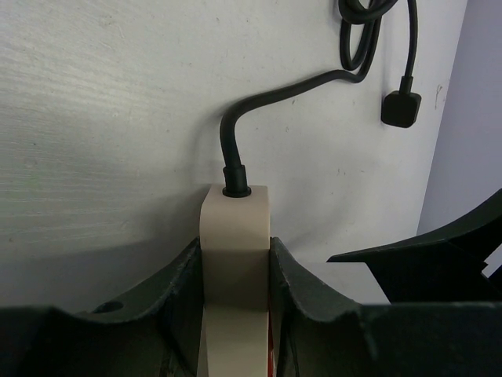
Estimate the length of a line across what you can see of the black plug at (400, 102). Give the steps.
Physical size: about 5.1 cm
Edges: (395, 126), (407, 77)
Size in the image = sqrt((407 - 395)^2 + (126 - 77)^2) = 50 px
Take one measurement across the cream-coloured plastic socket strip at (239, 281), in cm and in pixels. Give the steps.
Physical size: about 2.7 cm
Edges: (204, 281), (267, 281)
Size in the image = 267 - 204 = 63 px
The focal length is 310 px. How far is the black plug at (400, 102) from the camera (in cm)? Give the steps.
Depth = focal length * physical size / size in the image = 310 * 5.1 / 50 = 31.6 cm
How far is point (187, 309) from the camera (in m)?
0.10
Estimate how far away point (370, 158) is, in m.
0.34
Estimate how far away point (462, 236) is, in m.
0.17
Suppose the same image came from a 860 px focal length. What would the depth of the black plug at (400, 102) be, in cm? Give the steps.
Depth = focal length * physical size / size in the image = 860 * 5.1 / 50 = 87.7 cm
